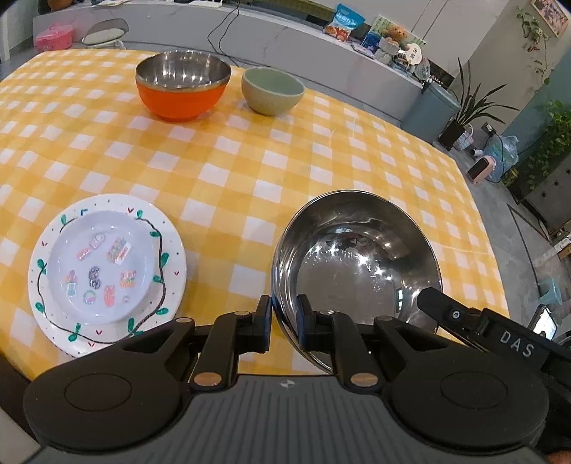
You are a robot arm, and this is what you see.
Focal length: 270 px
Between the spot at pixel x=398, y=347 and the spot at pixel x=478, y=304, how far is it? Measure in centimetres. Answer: Somewhere around 35.9 centimetres.
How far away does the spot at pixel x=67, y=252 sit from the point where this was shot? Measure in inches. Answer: Depth: 6.3 inches.
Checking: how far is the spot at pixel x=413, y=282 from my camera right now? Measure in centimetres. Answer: Depth: 17.6 centimetres.
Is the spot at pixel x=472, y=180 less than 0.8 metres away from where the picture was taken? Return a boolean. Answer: False
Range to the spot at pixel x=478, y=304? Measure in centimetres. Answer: The camera is 31.2 centimetres from the spot at pixel x=478, y=304.
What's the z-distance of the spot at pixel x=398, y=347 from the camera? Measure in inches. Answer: It's 2.7 inches away.
